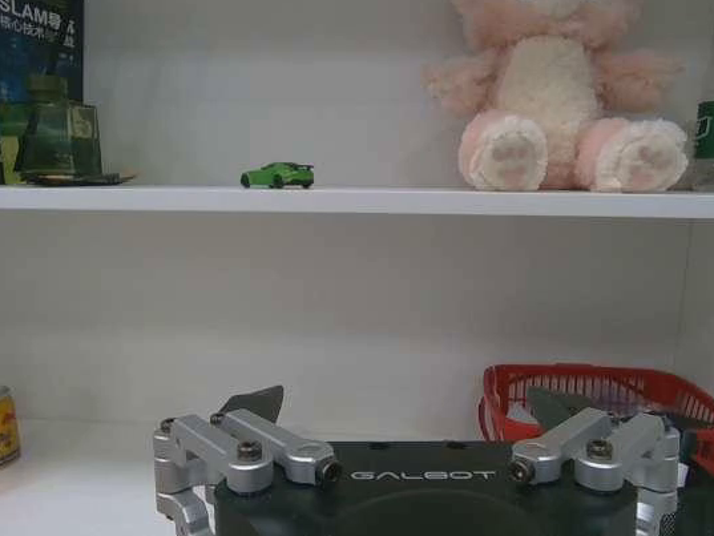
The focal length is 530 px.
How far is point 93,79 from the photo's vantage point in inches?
27.28

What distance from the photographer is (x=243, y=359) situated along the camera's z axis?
732mm

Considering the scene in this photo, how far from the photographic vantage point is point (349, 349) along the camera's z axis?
710 millimetres

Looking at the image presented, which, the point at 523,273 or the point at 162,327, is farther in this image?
the point at 162,327

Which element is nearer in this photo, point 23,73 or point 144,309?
point 23,73

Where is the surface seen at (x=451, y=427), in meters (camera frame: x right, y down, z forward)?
(0.130, 0.219, 0.709)

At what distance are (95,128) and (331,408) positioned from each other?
1.501 ft

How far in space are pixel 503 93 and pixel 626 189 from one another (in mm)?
154

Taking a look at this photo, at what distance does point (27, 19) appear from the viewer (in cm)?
60.9

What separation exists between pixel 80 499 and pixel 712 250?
771 millimetres

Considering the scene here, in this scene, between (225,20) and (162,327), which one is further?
(162,327)

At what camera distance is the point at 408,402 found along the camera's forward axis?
2.336ft

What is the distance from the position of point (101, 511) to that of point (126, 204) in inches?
13.65

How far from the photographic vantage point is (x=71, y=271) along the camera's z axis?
744 millimetres

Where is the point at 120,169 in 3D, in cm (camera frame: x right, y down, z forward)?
(-31.4, -13.1, 70.8)

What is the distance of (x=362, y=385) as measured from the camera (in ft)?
2.350

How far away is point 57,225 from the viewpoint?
0.734 meters

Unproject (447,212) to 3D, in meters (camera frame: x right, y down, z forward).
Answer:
(0.074, -0.046, 0.426)

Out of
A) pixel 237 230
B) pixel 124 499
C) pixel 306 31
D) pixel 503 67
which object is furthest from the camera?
pixel 237 230

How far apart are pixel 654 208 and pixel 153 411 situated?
27.15 inches

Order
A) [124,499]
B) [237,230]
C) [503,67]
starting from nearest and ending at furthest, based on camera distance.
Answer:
[503,67]
[124,499]
[237,230]

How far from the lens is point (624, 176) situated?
0.430 meters

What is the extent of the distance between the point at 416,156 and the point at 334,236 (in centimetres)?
14.7
